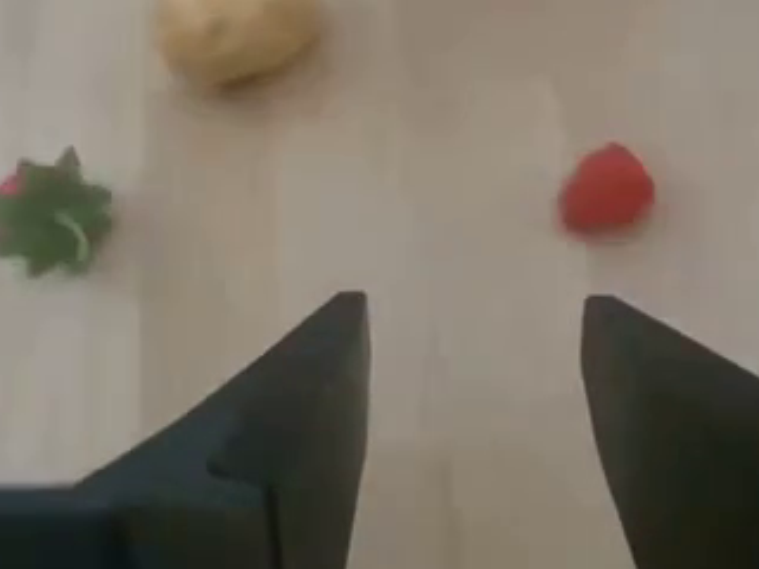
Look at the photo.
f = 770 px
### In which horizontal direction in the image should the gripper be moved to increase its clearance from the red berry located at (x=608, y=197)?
Left.

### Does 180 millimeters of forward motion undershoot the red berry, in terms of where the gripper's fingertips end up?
No.

